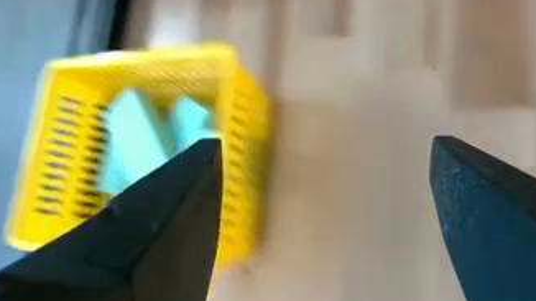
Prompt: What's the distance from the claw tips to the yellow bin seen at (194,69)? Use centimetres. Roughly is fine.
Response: roughly 19 centimetres

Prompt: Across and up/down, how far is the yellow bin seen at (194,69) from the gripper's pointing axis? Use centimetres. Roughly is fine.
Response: left: 6 centimetres; down: 4 centimetres

